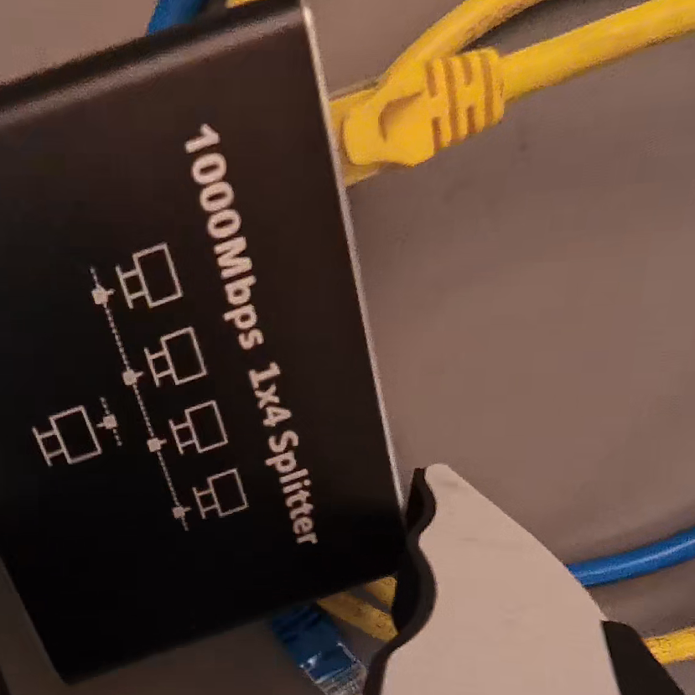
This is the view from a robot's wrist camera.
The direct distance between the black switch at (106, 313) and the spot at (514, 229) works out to 9 cm.
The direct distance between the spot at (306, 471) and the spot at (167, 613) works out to 3 cm.
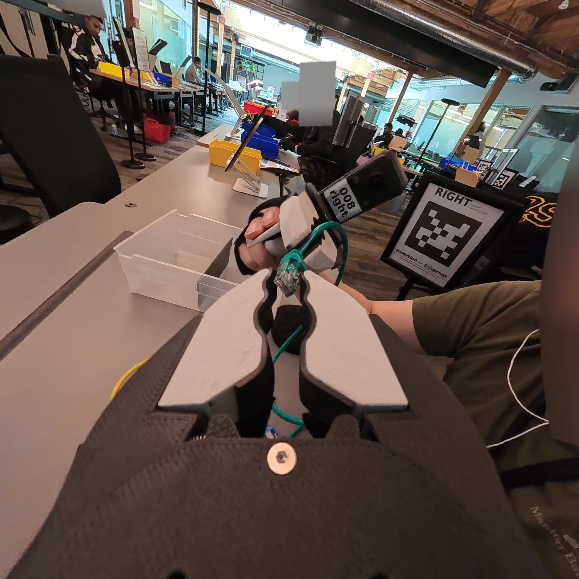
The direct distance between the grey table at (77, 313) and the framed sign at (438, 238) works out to 90 cm.
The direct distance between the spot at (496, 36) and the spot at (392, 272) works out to 535 cm.
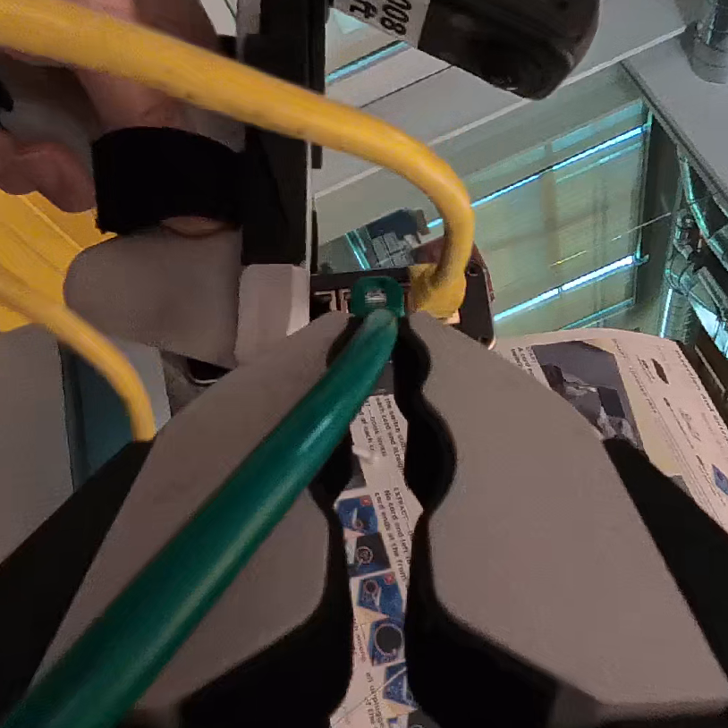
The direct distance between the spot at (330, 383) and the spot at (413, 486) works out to 2 cm.
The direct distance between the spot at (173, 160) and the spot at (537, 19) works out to 11 cm.
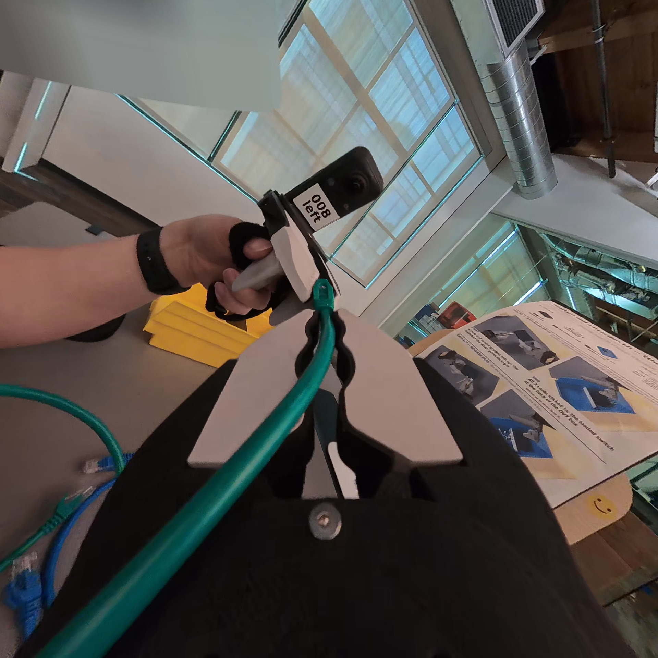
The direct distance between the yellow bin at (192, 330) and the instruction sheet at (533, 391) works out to 53 cm.
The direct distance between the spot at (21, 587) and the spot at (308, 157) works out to 309 cm.
